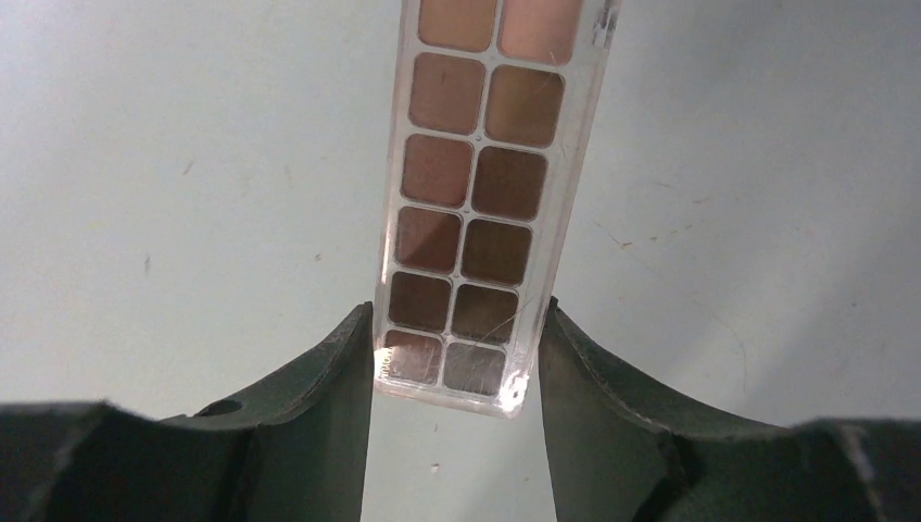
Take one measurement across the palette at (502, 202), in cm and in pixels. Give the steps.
Actual size: about 5.3 cm
Endpoints: (387, 191), (570, 209)
Size in pixels = sqrt((570 - 387)^2 + (209 - 191)^2) = 184 px
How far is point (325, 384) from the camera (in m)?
0.085
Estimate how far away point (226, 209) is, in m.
0.315
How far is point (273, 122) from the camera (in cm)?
31.3
